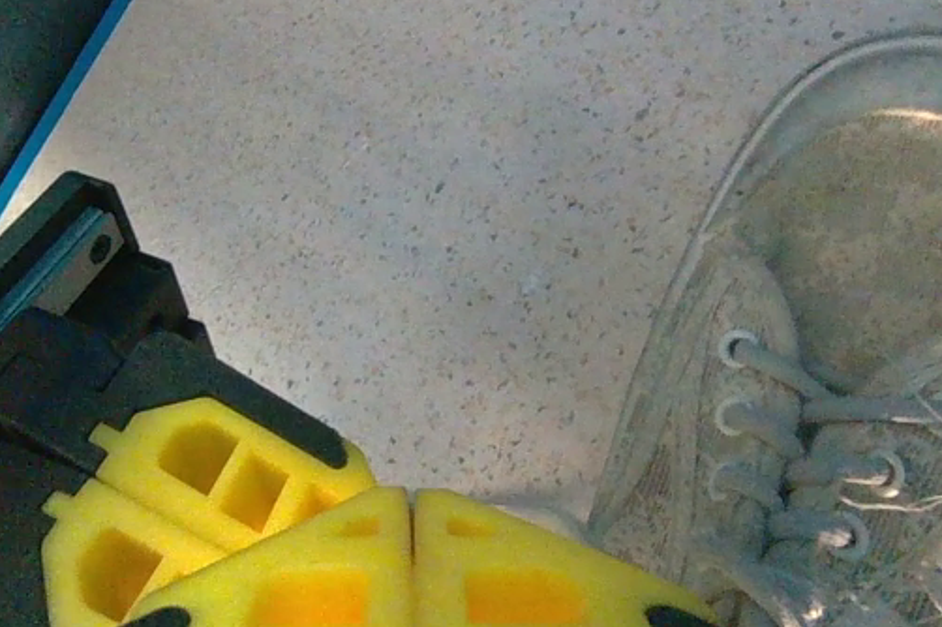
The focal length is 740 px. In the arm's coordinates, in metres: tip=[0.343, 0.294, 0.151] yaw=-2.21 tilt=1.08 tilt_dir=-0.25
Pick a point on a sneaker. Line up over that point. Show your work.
Sneaker: at (804, 464)
Going straight down, the gripper lands at: (718, 586)
Gap right in the image ≈ 0.035 m
Gap up in the image ≈ 0.016 m
Image right, in the arm's axes = (cos(yaw), sin(yaw)) = (cos(-2.21), sin(-2.21)) = (-0.597, -0.803)
Image up, in the arm's axes = (-sin(yaw), cos(yaw)) = (0.803, -0.597)
Move = gap right × image right + gap up × image up = 0.035 × (-0.597, -0.803) + 0.016 × (0.803, -0.597) = (-0.008, -0.038) m
New position = tip + move = (0.343, 0.294) + (-0.008, -0.038) = (0.335, 0.256) m
Distance to move = √((-0.008)² + (-0.038)²) = 0.039 m
Lined up before the move (within 0.02 m)? 0.039 ≥ 0.02, so no
